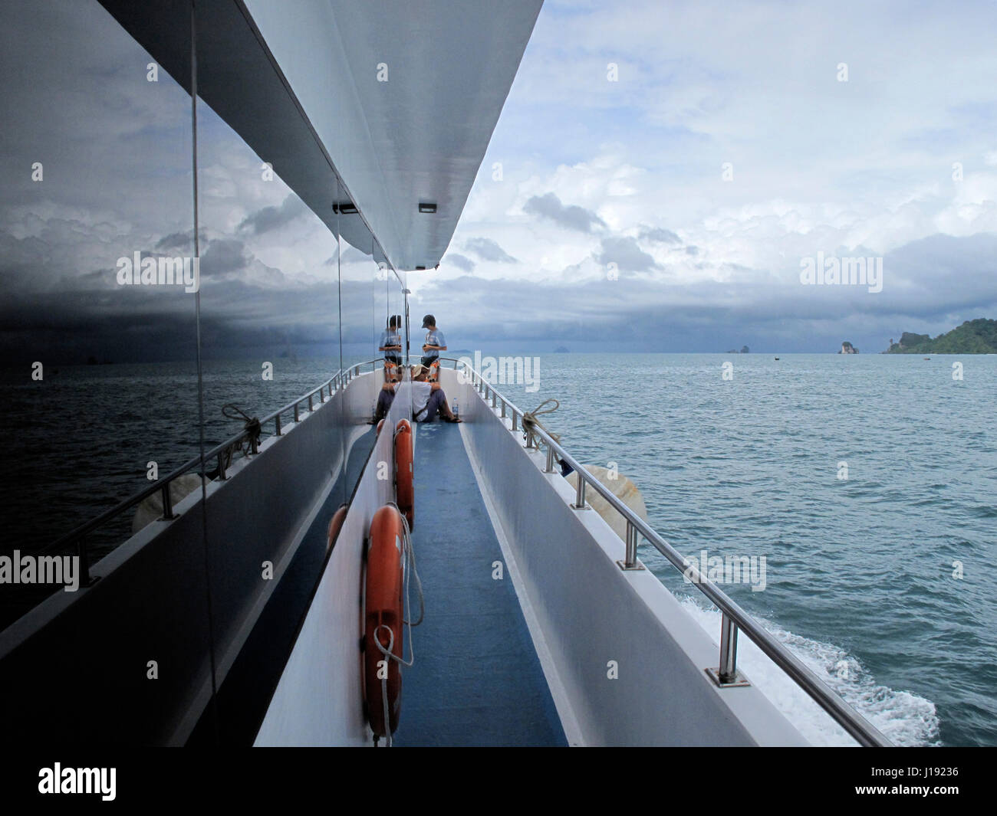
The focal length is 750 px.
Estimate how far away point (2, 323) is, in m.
0.919
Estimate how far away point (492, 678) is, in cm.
262.5
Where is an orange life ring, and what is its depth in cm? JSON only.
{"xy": [384, 620], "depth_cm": 222.4}
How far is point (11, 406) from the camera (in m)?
0.917
